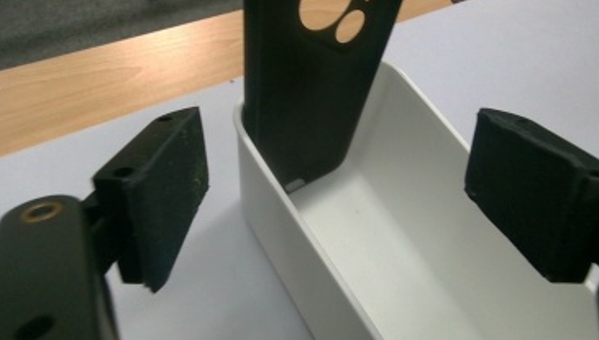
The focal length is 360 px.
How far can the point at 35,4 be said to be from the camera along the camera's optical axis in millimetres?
1224

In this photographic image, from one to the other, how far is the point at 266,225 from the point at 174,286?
69 millimetres

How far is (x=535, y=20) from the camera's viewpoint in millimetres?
412

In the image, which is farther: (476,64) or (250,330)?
(476,64)

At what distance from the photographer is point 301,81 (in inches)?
6.47

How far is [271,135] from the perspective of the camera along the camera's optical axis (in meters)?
0.183

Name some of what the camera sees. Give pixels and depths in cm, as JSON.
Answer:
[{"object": "phone case", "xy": [315, 69], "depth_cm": 16.4}]

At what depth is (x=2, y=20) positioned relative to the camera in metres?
1.171

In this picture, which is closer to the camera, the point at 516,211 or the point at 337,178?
the point at 516,211

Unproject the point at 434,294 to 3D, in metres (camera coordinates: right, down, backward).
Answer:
(0.086, 0.079, -0.224)

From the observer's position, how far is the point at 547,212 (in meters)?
0.078

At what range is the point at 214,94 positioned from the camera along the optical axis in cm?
28.3

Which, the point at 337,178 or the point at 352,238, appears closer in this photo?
the point at 352,238

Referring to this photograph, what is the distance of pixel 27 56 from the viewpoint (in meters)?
1.116

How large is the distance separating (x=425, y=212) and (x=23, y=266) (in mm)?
196

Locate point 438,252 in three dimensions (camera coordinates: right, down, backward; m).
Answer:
(0.085, 0.050, -0.215)

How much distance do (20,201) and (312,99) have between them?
186 mm

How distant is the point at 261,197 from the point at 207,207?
2.98 inches
